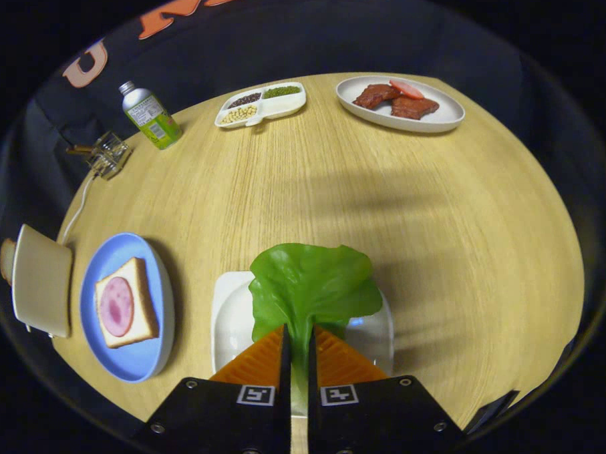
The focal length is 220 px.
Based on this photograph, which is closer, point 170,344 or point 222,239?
point 170,344

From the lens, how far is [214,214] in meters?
0.228

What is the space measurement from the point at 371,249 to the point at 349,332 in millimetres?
78

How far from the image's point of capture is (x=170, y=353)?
153 millimetres

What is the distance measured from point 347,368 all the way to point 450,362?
0.349 feet

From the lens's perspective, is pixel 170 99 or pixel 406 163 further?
pixel 170 99

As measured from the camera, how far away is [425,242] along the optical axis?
166 millimetres

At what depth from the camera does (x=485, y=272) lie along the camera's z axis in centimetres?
13.9

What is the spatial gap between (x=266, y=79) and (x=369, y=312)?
62.1 centimetres

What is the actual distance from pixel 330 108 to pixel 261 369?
0.357 meters

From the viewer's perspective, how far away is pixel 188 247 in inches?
8.39

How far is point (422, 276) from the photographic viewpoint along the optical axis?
15.2 cm

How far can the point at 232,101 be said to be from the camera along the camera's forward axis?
1.188ft

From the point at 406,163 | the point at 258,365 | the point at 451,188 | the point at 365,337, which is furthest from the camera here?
the point at 406,163

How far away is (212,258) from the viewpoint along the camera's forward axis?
20.0cm

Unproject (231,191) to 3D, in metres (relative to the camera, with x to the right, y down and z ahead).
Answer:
(-0.081, -0.047, 0.239)

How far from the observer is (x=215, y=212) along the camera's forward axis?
229 mm

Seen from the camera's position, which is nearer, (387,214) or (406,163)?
(387,214)

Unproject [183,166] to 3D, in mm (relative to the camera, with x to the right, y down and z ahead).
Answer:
(-183, -110, 292)

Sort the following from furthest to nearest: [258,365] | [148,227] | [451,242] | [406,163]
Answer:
[148,227], [406,163], [451,242], [258,365]

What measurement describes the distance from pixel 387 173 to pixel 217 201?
0.620 ft

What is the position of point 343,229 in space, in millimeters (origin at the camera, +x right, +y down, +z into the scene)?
(35, 2, 187)

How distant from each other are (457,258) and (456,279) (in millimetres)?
21
